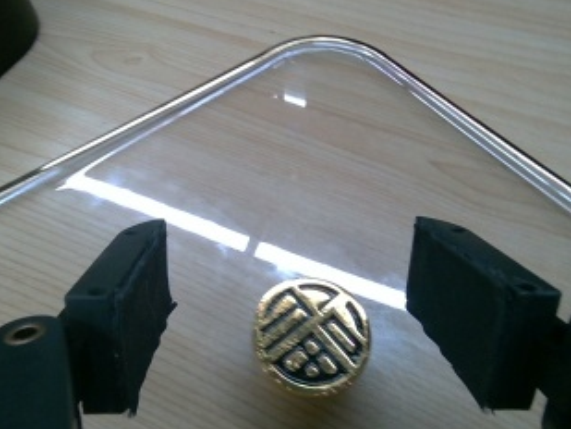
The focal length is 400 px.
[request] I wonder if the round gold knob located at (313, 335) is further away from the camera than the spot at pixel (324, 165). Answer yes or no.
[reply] no
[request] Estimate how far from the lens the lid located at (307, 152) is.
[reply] 0.181 m
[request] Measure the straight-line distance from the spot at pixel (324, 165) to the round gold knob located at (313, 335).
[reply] 0.083 m
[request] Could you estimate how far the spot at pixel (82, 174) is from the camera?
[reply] 0.167 m
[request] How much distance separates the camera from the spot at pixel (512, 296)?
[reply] 0.070 m
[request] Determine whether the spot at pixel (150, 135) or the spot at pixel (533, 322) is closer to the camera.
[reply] the spot at pixel (533, 322)
